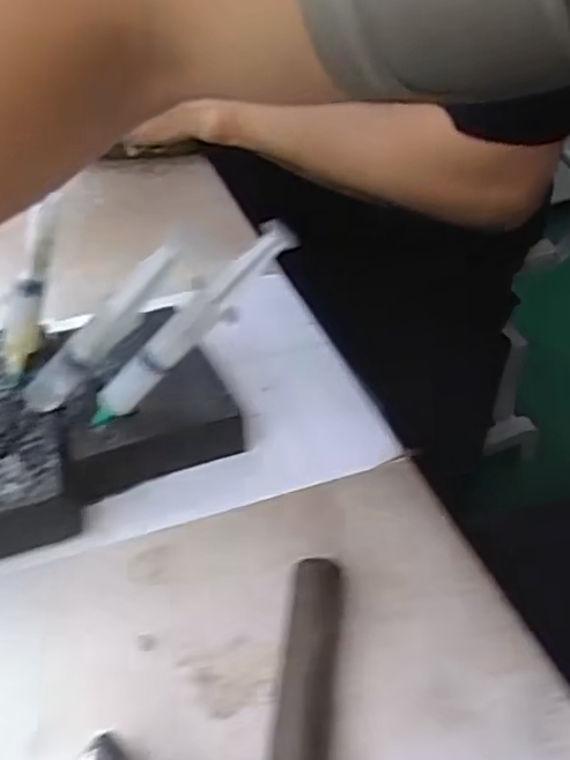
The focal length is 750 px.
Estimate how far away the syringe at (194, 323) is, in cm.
35.4
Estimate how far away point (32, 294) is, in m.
0.399
